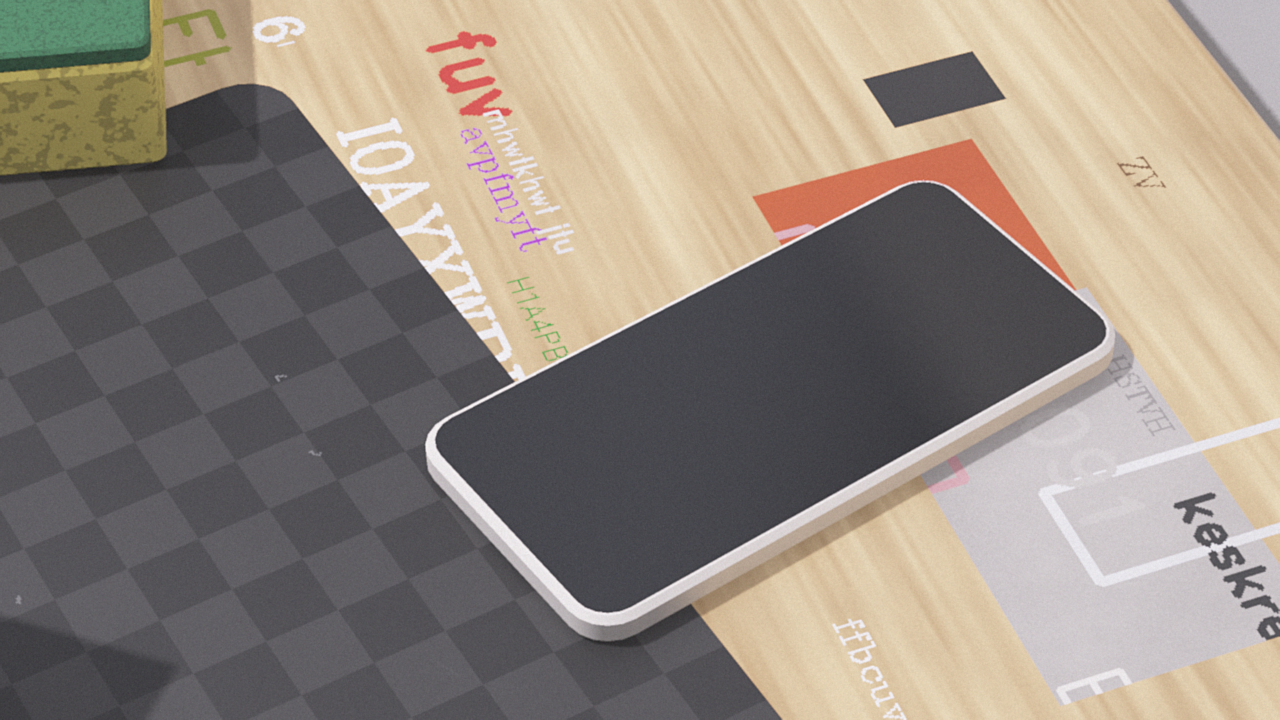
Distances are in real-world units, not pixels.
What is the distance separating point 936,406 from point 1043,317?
38 mm

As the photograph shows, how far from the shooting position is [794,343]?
71.0cm

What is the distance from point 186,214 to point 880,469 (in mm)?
185

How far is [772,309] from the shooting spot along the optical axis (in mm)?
718

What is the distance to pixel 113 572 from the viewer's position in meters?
0.675

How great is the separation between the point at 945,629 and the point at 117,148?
0.239 metres

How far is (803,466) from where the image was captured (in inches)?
26.92

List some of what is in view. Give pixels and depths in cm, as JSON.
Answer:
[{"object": "phone", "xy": [765, 407], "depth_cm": 69.6}]

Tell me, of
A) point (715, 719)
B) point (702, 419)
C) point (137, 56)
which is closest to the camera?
point (715, 719)

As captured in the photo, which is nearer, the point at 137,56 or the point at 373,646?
the point at 373,646

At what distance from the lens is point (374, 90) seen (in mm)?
787

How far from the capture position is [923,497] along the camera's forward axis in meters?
0.689

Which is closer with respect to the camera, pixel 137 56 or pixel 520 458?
pixel 520 458

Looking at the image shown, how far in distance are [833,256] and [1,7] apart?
206 millimetres

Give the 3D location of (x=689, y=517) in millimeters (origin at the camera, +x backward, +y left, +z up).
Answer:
(-674, -11, -34)

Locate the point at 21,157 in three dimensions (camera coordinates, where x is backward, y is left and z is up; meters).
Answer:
(-0.759, 0.149, 0.049)

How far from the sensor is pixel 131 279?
739 millimetres

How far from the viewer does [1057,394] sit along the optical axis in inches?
27.81
